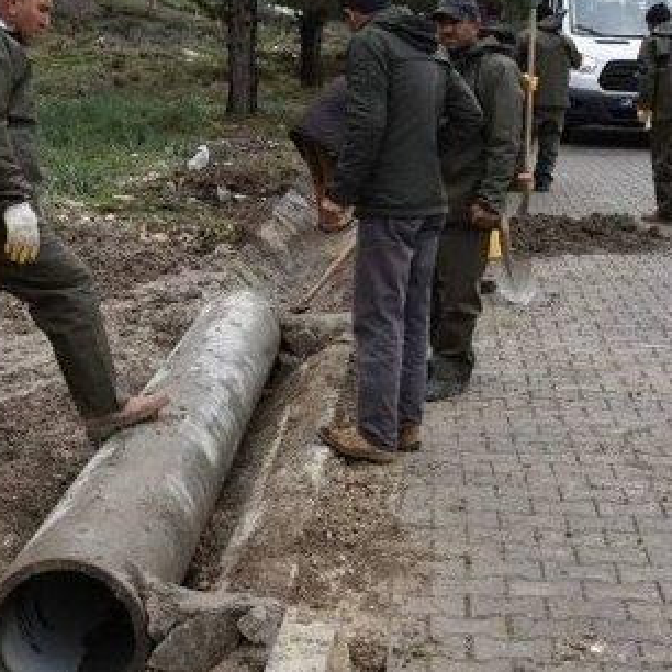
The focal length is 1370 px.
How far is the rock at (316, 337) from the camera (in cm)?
722.3
